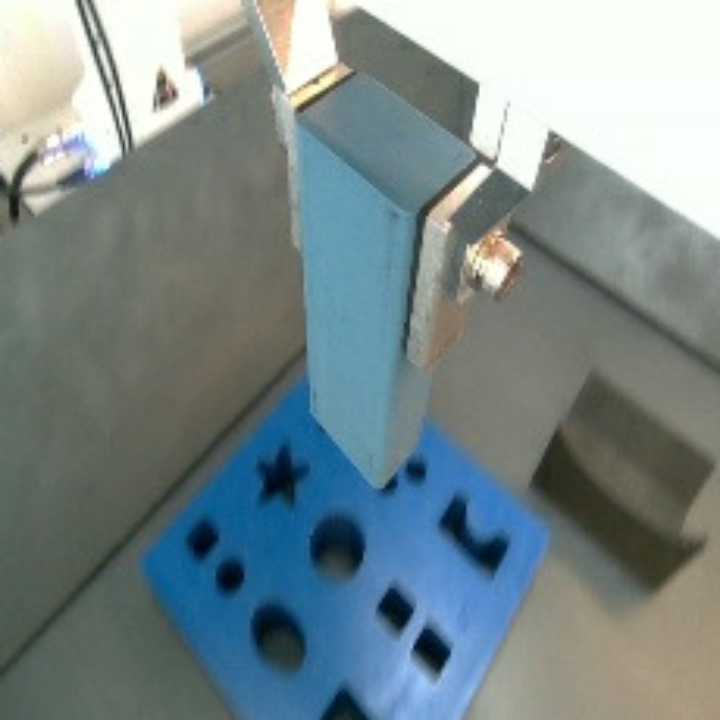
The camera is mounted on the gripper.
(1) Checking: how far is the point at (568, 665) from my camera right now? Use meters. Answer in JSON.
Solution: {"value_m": 0.386}
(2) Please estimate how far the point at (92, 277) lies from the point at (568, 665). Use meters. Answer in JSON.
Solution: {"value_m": 0.452}
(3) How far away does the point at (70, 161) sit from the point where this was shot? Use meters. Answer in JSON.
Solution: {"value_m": 0.591}
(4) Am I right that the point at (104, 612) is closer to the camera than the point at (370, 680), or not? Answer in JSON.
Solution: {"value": false}
